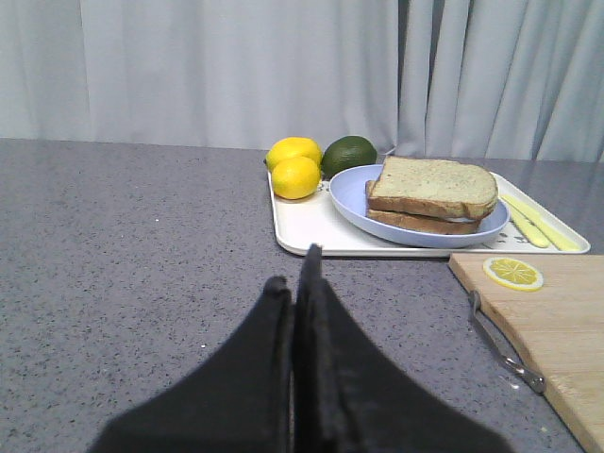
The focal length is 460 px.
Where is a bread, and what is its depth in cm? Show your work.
Location: (435, 188)
Opposite edges: (377, 181), (497, 194)
Size in the image = √((497 − 377)² + (194 − 181)²) = 121 px
Actual size ≈ 13.9 cm
Depth = focal length × actual size / size in the image = 460 × 13.9 / 121 = 52.8 cm
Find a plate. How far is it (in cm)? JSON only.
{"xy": [346, 188], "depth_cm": 64.3}
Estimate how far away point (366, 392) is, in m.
0.069
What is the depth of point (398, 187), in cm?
56.5
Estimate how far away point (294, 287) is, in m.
0.451
